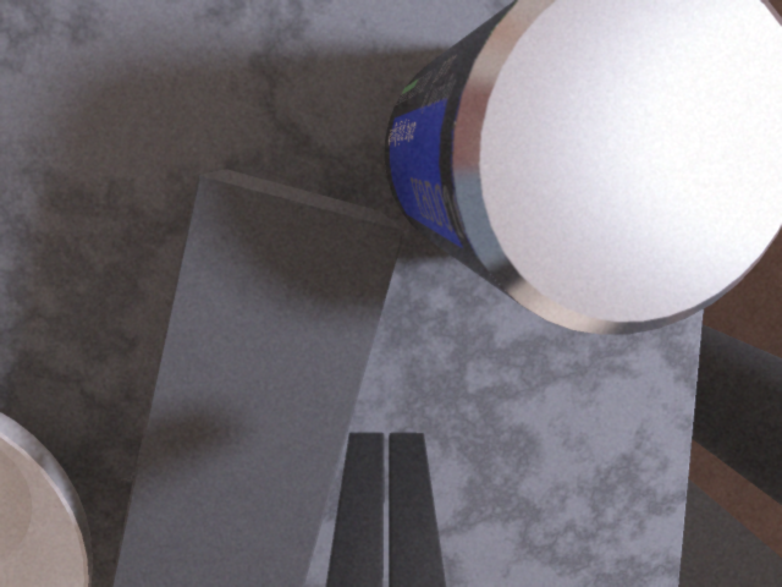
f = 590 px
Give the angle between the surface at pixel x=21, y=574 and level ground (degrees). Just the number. 35
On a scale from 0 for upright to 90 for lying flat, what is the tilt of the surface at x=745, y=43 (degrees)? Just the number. 90
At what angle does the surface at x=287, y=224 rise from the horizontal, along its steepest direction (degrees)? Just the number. 0
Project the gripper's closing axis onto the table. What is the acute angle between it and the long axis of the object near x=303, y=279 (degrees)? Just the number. 75
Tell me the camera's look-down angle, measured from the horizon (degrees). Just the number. 74
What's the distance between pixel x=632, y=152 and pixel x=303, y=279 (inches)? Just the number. 3.5
